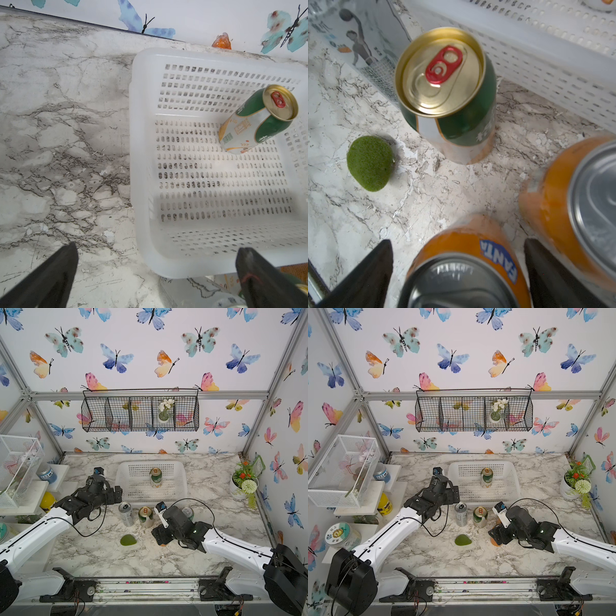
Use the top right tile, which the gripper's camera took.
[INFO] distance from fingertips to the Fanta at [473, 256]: 28 millimetres
